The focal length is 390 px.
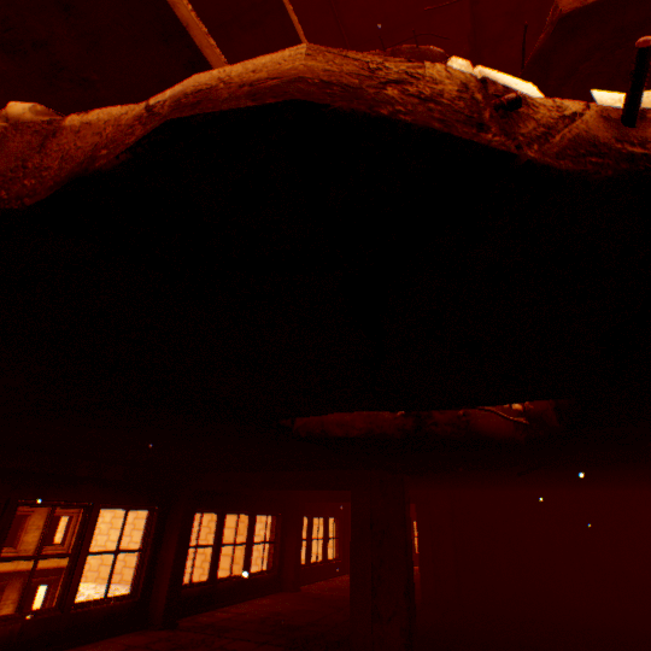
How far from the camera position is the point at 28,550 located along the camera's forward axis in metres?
20.4

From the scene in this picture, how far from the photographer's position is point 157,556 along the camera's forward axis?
8.00m

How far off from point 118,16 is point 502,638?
10.5 meters

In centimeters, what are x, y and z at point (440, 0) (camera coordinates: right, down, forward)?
(250, -702, 799)

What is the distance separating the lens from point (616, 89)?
3695mm

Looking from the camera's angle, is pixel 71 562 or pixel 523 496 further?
pixel 523 496

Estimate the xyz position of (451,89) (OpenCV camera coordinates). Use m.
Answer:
(0.30, -0.56, 0.88)

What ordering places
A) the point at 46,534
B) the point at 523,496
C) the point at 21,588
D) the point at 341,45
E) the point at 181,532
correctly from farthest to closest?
the point at 21,588 → the point at 523,496 → the point at 341,45 → the point at 181,532 → the point at 46,534

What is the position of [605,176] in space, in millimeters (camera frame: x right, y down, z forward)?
(676, -359, 892)

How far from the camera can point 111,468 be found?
726cm

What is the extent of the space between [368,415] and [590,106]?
3109 millimetres

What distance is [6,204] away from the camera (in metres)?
1.09

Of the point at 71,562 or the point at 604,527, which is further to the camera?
the point at 604,527

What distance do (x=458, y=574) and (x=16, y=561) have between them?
2134cm

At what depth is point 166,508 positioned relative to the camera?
8381mm

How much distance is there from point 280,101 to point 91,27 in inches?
158

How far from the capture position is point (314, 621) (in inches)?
318

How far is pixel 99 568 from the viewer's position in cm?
5084

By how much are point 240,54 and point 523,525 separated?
11972 mm

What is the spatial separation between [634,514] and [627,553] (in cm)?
88

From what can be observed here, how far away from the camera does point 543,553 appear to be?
9.31 m

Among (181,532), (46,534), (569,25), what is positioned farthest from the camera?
(181,532)

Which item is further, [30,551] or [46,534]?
[30,551]
